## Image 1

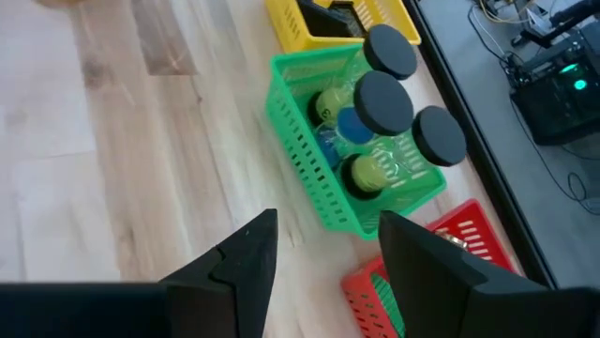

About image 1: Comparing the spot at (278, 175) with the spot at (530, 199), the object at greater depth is the spot at (530, 199).
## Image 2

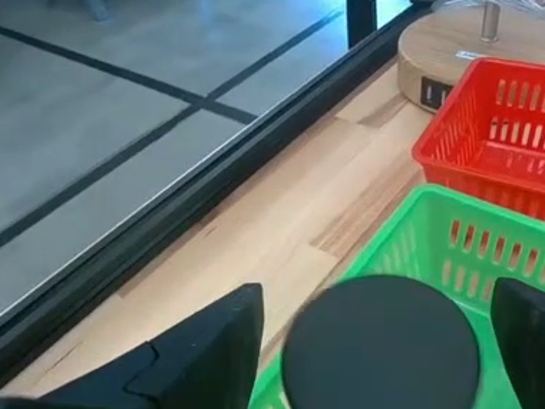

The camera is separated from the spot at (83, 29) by 303 cm.
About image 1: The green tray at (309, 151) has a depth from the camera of 23 cm.
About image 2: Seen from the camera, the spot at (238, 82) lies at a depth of 221 cm.
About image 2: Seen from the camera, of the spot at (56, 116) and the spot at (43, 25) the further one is the spot at (43, 25).
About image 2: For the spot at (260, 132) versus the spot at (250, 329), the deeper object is the spot at (260, 132).
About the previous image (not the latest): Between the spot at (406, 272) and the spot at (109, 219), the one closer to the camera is the spot at (406, 272).
